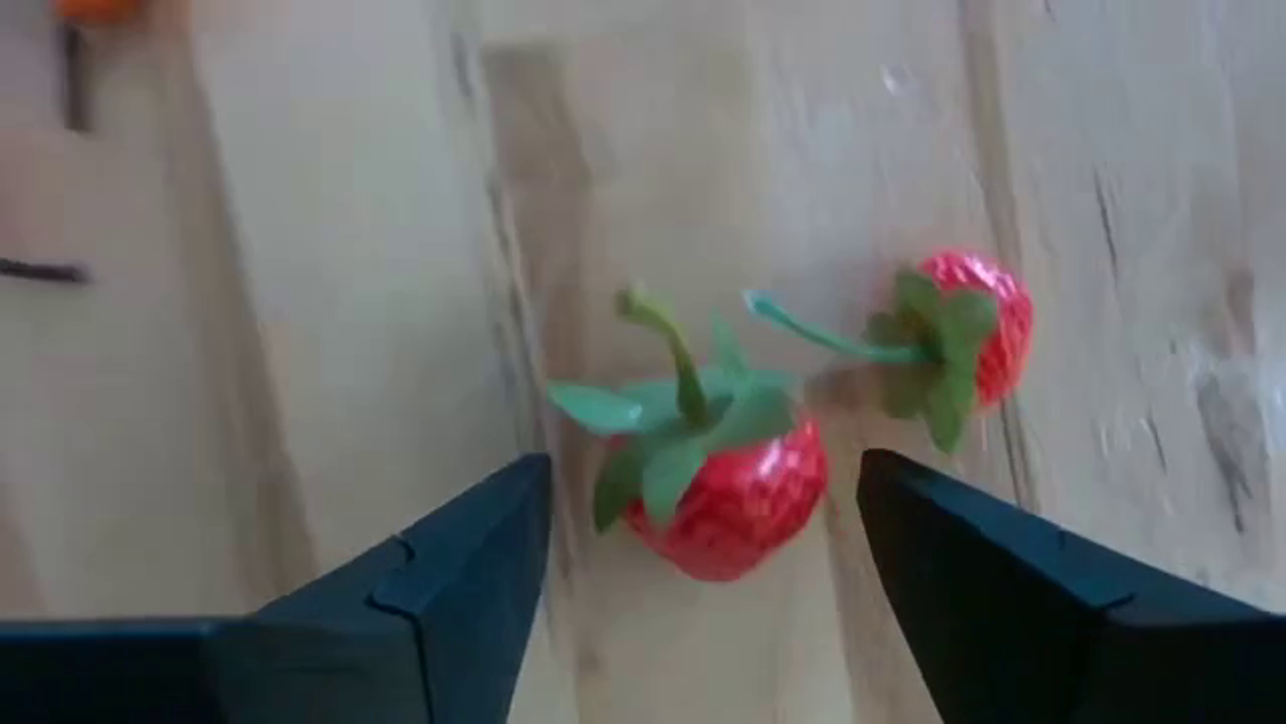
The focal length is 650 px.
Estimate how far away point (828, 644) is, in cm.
11.7
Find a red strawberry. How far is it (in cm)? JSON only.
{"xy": [748, 503], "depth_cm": 8.7}
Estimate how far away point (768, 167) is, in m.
0.111
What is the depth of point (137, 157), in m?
0.102
